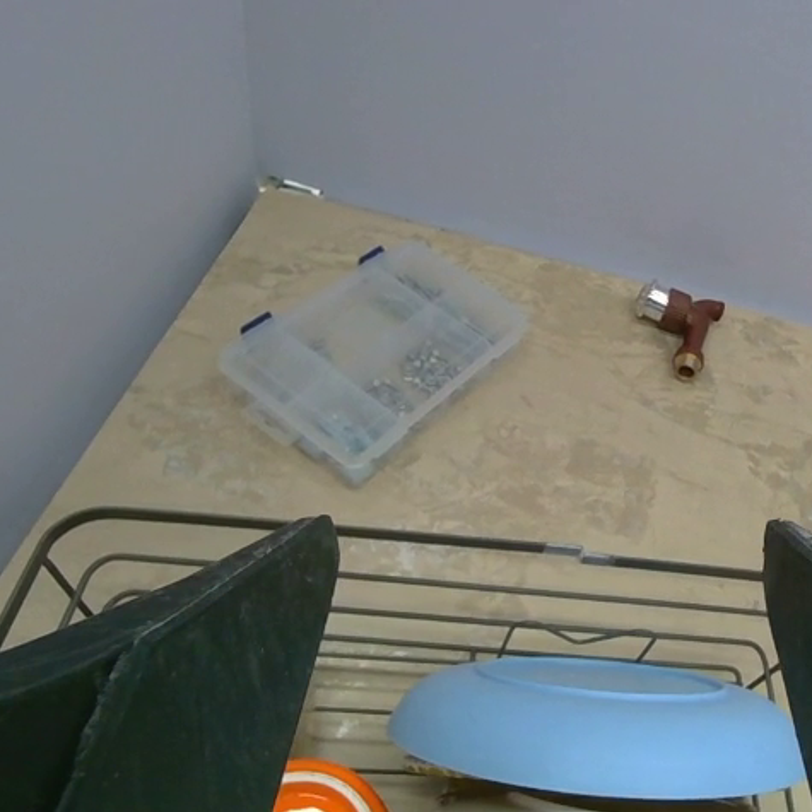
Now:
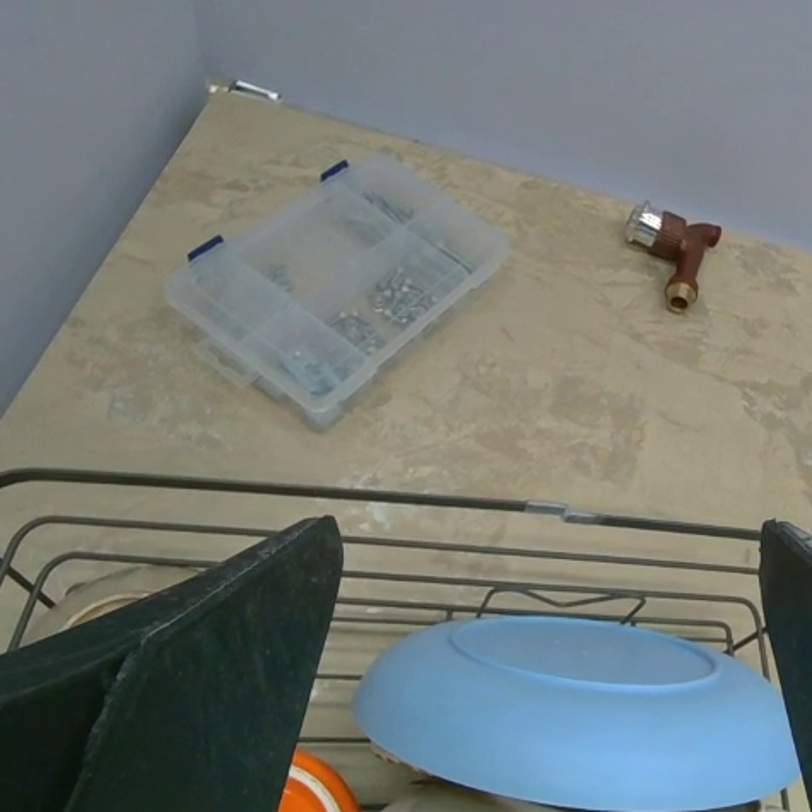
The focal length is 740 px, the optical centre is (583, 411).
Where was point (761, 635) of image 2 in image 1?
[769, 675]
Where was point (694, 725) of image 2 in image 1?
[699, 731]
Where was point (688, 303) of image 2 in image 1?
[694, 372]
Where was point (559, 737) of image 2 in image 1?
[576, 737]
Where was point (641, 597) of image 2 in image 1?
[653, 637]
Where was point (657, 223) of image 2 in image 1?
[664, 299]
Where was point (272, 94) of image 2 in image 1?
[315, 191]
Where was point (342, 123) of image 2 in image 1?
[377, 215]
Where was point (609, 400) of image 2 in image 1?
[622, 461]
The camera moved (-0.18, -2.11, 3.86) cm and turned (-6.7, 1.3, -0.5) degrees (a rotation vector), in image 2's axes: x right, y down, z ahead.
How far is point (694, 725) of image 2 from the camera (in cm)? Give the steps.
Same point in image 1: (699, 731)
Lens distortion: small
With the camera's turn undone = (699, 731) rotated by (6.7, -1.3, 0.5) degrees = (675, 633)
Parallax in y = 633 - 725 = -92 px
Pixels from centre = 633 - 411 = 222 px
Depth = (focal length * move down - pixels from centre * move ahead) / parallax = (740 * (-2.11) - 222 * 3.86) / (-92) = (-1561.4 - 856.92) / (-92) = -2418.32 / (-92) = 26.3 cm
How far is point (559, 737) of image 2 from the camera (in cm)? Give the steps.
Same point in image 1: (576, 737)
Lens distortion: small
With the camera's turn undone = (576, 737) rotated by (6.7, -1.3, 0.5) degrees = (557, 638)
Parallax in y = 638 - 737 = -99 px
Pixels from centre = 638 - 411 = 227 px
Depth = (focal length * move down - pixels from centre * move ahead) / parallax = (740 * (-2.11) - 227 * 3.86) / (-99) = (-1561.4 - 876.22) / (-99) = -2437.62 / (-99) = 24.6 cm
